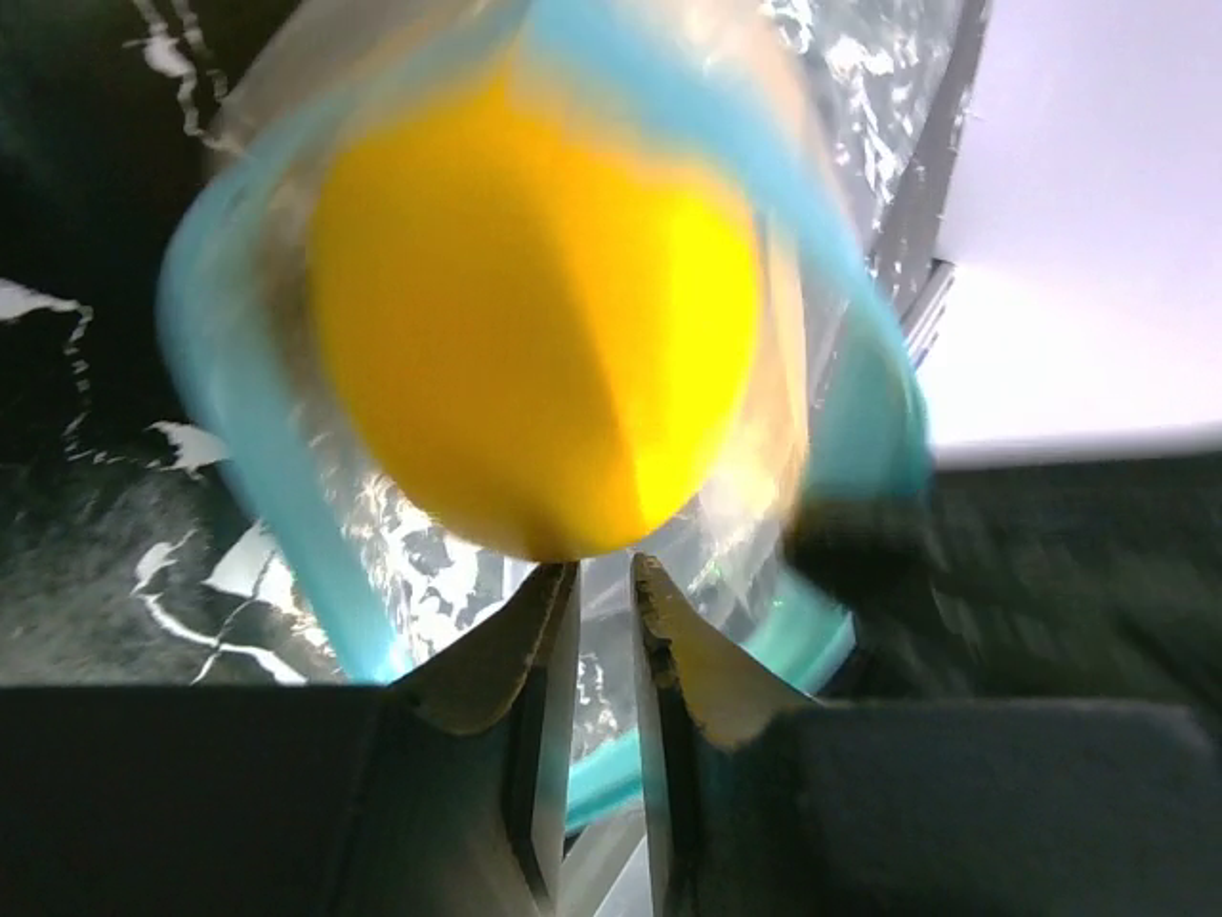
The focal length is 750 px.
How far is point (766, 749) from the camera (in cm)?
3.8
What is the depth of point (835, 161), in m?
0.285
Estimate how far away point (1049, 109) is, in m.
0.457
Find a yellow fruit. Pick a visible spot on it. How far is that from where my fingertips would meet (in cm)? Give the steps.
Where the fingertips would meet: pixel (604, 562), depth ≈ 14.9 cm
Yellow fruit: pixel (537, 291), depth ≈ 10.2 cm
Forward = object depth - fingertip depth = 10.2 - 14.9 = -4.7 cm
Right of the fingertips ≈ -0.8 cm
Down from the fingertips ≈ -4.3 cm
Distance = √(forward² + right² + down²) = √((-4.7)² + (-0.8)² + (-4.3)²) = 6.4 cm
